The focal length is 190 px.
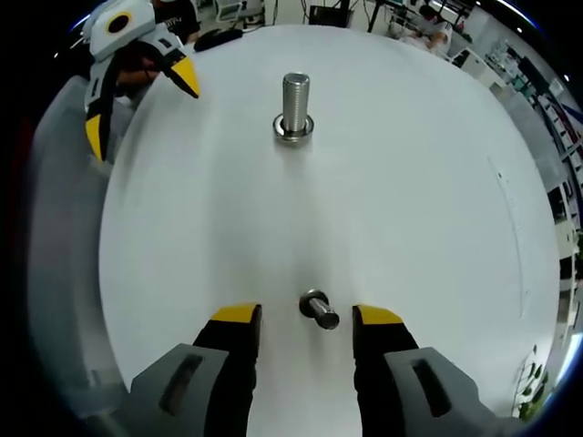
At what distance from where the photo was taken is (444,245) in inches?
5.83

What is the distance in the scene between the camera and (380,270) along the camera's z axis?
5.51 inches

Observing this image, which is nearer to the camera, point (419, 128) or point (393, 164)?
point (393, 164)

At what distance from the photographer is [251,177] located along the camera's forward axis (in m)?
0.158

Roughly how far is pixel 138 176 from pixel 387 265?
26.5 cm

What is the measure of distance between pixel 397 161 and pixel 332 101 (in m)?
0.102

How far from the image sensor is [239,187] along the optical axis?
155mm

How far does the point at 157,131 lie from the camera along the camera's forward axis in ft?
0.570

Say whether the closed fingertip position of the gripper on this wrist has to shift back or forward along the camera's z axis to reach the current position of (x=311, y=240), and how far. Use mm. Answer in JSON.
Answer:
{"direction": "forward", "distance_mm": 19}

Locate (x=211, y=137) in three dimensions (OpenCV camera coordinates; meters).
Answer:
(-0.088, -0.086, 0.169)

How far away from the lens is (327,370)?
11.6 centimetres

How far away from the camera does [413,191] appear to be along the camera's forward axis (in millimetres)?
162

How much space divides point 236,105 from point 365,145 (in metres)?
0.150

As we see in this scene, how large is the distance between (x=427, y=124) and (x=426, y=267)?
0.193m

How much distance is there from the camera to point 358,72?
219 mm

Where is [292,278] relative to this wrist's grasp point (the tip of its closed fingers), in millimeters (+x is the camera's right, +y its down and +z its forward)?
(-8, -22, 11)

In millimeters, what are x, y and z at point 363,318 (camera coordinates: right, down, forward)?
(33, 48, 85)

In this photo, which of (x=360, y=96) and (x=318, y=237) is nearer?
(x=318, y=237)

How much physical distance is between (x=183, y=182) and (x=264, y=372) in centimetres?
17.7

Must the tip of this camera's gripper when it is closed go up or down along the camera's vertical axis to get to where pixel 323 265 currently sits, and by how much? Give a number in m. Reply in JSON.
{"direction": "up", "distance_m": 0.030}

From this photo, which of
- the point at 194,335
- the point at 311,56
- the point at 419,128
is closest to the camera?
the point at 194,335

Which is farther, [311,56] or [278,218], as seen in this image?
[311,56]

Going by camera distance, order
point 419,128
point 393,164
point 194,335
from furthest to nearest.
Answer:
point 419,128
point 393,164
point 194,335

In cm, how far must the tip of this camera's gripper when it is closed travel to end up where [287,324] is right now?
1.7

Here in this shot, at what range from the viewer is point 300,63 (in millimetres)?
218

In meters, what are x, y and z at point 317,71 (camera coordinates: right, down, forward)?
(0.027, -0.215, 0.212)

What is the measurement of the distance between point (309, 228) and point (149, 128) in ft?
0.796
